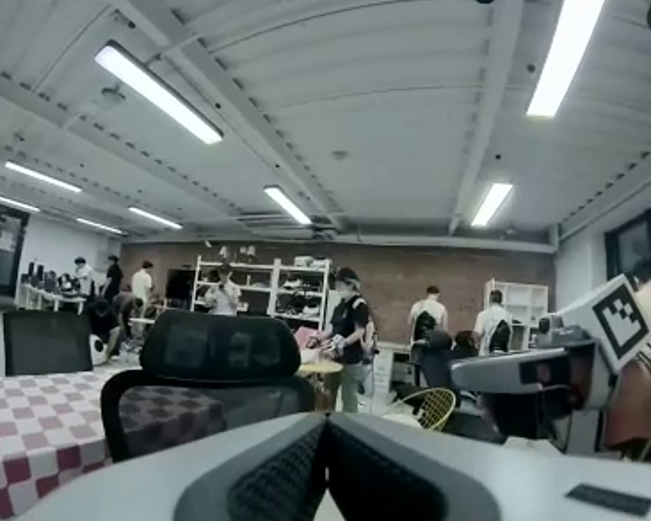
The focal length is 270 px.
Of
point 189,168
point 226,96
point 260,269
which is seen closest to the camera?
point 226,96

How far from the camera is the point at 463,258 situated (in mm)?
4173

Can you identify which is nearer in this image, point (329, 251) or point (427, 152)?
point (427, 152)

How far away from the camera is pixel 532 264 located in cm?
386.8

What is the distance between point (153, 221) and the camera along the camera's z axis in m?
4.939

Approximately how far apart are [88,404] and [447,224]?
4.755 metres

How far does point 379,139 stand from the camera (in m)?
2.597

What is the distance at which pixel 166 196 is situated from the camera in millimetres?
4493

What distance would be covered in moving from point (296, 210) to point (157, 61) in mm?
2545

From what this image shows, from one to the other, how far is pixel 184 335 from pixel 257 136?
90.88 inches

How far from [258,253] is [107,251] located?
349.4cm

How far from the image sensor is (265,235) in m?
4.995

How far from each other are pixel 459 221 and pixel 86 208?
6849 mm

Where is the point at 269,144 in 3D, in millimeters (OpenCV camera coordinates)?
(-544, -1149, 2538)

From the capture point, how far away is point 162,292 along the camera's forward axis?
201.56 inches

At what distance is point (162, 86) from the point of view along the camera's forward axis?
60.87 inches

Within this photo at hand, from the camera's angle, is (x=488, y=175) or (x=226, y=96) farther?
(x=488, y=175)

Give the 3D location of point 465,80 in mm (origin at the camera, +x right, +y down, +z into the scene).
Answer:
(1032, -1349, 1702)

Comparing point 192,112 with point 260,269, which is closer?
point 192,112

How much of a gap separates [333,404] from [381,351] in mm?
2008

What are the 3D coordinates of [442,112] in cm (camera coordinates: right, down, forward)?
(99.4, -127.6, 208.5)

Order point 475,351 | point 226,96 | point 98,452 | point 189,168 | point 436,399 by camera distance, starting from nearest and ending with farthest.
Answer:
point 98,452, point 436,399, point 226,96, point 475,351, point 189,168

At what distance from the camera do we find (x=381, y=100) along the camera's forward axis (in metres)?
2.071
